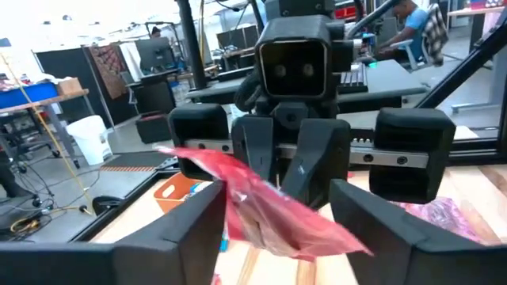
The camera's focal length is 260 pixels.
With respect to the gripper tips, the lateral displacement of the red candy packet at (272, 222) is 0.4 cm left.
